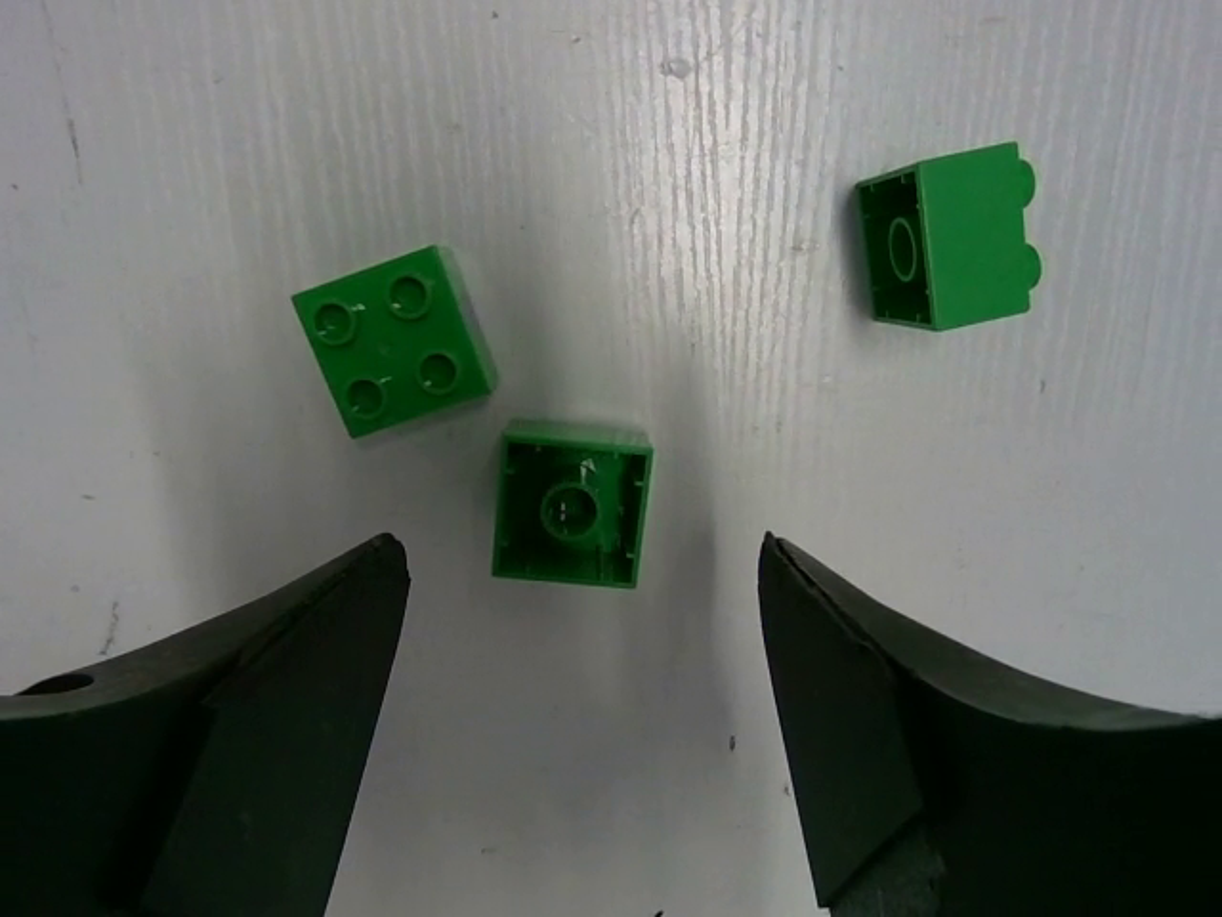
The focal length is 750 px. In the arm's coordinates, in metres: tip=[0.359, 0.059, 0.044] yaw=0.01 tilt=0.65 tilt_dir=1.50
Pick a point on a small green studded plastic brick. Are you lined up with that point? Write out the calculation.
Small green studded plastic brick: pixel (392, 329)
Where the gripper would land, going straight down: (578, 534)
Gap right in the picture ≈ -0.038 m
Gap up in the picture ≈ 0.042 m
Picture right, in the arm's axes = (cos(yaw), sin(yaw)) = (cos(0.01), sin(0.01)) = (1.000, 0.010)
Picture up, in the arm's axes = (-sin(yaw), cos(yaw)) = (-0.010, 1.000)
Move = gap right × picture right + gap up × picture up = -0.038 × (1.000, 0.010) + 0.042 × (-0.010, 1.000) = (-0.038, 0.042) m
Goal = tip + move = (0.359, 0.059) + (-0.038, 0.042) = (0.321, 0.101) m
Distance to move = √((-0.038)² + 0.042²) = 0.057 m
Lined up (within 0.02 m)? 0.057 ≥ 0.02, so no
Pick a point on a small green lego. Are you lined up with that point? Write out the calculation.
Small green lego: pixel (575, 478)
Where the gripper would land, going straight down: (578, 534)
Gap right in the picture ≈ -0.001 m
Gap up in the picture ≈ 0.012 m
Picture right, in the arm's axes = (cos(yaw), sin(yaw)) = (cos(0.01), sin(0.01)) = (1.000, 0.010)
Picture up, in the arm's axes = (-sin(yaw), cos(yaw)) = (-0.010, 1.000)
Move = gap right × picture right + gap up × picture up = -0.001 × (1.000, 0.010) + 0.012 × (-0.010, 1.000) = (-0.001, 0.012) m
Goal = tip + move = (0.359, 0.059) + (-0.001, 0.012) = (0.358, 0.071) m
Distance to move = √((-0.001)² + 0.012²) = 0.012 m
Lined up (within 0.02 m)? 0.012 < 0.02, so yes
